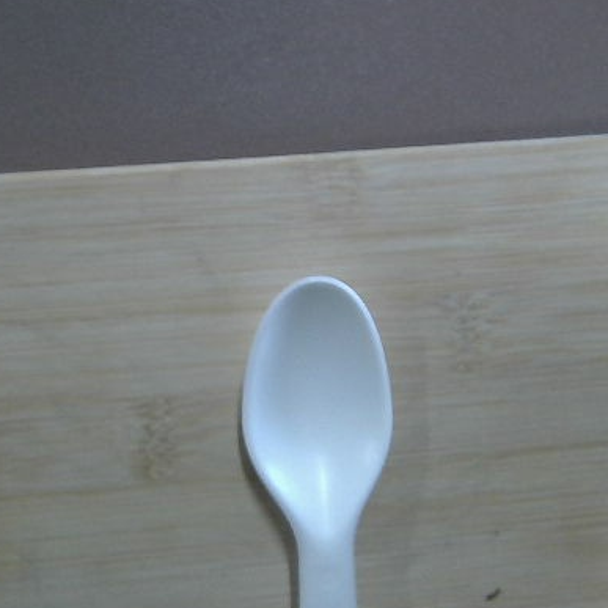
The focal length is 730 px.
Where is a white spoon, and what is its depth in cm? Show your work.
Pixel: (316, 398)
Edge pixels: (258, 472), (379, 472)
Size in the image = 379 - 258 = 121 px
Physical size ≈ 2.7 cm
Depth = focal length · physical size / size in the image = 730 · 2.7 / 121 = 16.3 cm
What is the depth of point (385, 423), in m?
0.162
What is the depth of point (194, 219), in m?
0.167
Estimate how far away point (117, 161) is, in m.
0.180
